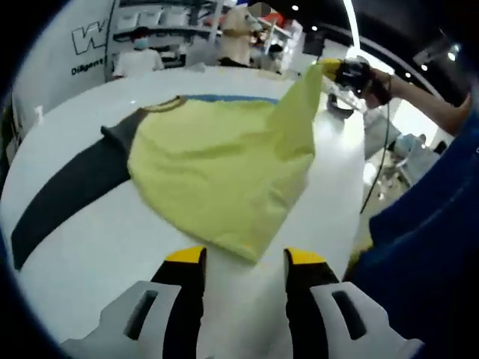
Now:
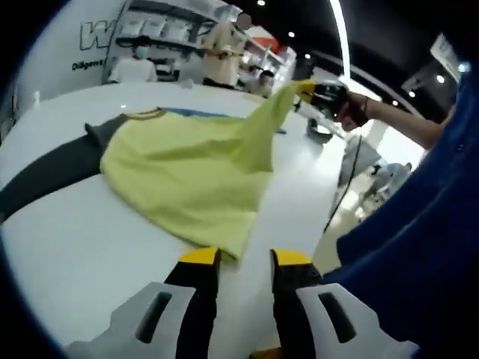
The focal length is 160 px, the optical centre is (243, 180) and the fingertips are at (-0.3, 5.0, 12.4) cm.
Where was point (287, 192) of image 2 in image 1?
[320, 174]
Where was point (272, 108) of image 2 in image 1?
[305, 89]
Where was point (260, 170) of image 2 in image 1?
[300, 153]
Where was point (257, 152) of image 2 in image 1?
[294, 135]
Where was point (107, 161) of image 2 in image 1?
[134, 164]
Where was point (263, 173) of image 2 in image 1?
[304, 155]
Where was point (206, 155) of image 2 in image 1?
[237, 143]
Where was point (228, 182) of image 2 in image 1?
[265, 170]
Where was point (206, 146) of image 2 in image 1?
[237, 134]
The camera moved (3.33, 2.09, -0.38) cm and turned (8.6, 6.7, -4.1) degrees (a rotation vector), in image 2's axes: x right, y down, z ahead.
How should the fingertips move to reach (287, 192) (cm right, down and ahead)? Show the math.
Same point in image 1: (320, 174)
Lens distortion: too large to triangulate
Depth by eye ≈ 27.5 cm
Right of the camera ≈ 7.9 cm
Down from the camera ≈ 2.2 cm
From the fingertips = (right, down, depth) - fingertips = (7.9, 2.2, 27.5) - (-0.3, 5.0, 12.4) = (8.2, -2.8, 15.1) cm
Between the fingers? no
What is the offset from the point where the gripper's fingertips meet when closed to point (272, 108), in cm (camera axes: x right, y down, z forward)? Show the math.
Same point in image 1: (305, 89)
Lens distortion: too large to triangulate
Depth by eye ≈ 27.4 cm
Right of the camera ≈ 5.5 cm
Down from the camera ≈ -13.5 cm
From the fingertips = (right, down, depth) - fingertips = (5.5, -13.5, 27.4) - (-0.3, 5.0, 12.4) = (5.8, -18.5, 15.0) cm
Between the fingers? no
